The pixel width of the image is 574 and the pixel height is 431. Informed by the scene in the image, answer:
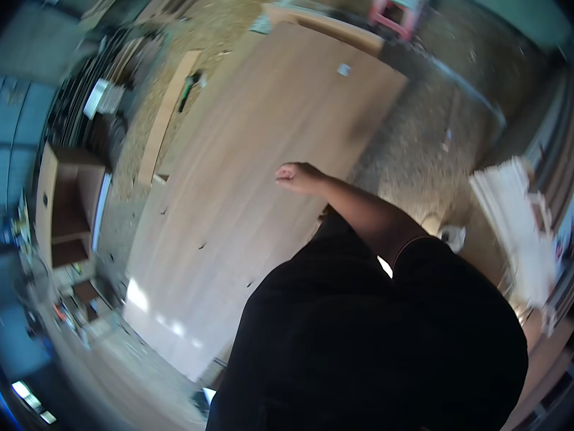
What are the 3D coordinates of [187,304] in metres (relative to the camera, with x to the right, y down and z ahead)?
(-0.463, 0.411, 0.895)

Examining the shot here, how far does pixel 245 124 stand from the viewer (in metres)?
0.767

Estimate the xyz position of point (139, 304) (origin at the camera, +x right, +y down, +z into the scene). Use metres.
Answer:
(-0.821, 0.489, 0.959)

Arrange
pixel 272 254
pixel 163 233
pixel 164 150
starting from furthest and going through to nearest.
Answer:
pixel 164 150
pixel 163 233
pixel 272 254

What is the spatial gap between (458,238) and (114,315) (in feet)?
9.873

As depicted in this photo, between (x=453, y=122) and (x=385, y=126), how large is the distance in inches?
21.26

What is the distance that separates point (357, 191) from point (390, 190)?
3.120 ft

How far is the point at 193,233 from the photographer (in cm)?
85.4

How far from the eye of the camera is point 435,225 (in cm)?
117.3

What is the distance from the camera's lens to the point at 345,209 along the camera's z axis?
1.377 ft

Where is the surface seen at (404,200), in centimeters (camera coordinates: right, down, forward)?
(71.4, -9.0, 121.8)

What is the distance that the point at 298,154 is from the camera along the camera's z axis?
0.734m

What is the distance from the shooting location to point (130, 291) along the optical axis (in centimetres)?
97.4

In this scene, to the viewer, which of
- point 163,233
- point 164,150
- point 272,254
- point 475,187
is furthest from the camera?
point 164,150

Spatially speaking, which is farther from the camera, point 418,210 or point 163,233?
point 418,210

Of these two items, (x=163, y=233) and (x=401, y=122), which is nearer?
(x=163, y=233)

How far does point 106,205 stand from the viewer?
1597 millimetres

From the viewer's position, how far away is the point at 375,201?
1.257 feet

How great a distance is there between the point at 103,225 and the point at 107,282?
594mm

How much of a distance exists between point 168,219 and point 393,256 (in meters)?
0.894

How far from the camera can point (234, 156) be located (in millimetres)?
789

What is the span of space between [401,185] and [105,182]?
94.58 inches

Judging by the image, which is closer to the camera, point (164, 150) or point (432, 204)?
point (432, 204)
